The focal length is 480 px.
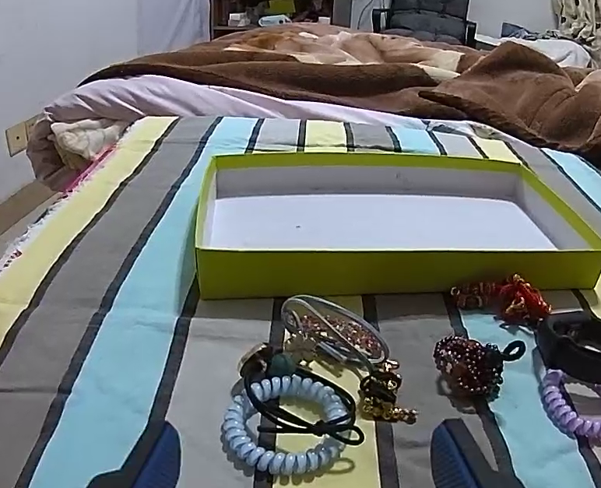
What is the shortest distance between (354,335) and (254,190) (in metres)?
0.19

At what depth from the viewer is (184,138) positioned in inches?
19.78

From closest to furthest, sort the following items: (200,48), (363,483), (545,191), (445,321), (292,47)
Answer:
1. (363,483)
2. (445,321)
3. (545,191)
4. (200,48)
5. (292,47)

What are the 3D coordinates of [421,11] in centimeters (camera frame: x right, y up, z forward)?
(66.0, 131.2, 239.0)

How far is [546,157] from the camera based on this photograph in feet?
1.77

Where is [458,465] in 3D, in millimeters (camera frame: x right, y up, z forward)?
(35, -47, 92)

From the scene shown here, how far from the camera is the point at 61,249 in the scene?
12.33 inches

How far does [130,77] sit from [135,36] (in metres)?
1.26

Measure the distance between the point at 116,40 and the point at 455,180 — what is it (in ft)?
5.78

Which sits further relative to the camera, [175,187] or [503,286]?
[175,187]

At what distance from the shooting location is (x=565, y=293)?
0.962ft

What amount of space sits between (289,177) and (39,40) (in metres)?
1.41

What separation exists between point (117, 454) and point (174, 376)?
0.05 m

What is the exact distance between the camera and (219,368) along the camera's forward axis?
0.23m

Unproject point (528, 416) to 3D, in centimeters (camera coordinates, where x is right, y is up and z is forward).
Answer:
(11.2, -8.1, 20.3)

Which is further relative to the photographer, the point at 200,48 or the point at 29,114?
the point at 29,114

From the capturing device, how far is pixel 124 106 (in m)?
0.74

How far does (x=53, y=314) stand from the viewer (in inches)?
9.99

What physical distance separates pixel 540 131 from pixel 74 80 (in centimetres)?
152.2

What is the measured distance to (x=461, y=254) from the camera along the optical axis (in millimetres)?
270

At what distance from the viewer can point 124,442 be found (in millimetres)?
185

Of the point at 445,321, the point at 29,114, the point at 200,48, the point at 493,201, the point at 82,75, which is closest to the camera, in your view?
the point at 445,321

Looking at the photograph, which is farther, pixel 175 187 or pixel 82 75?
pixel 82 75
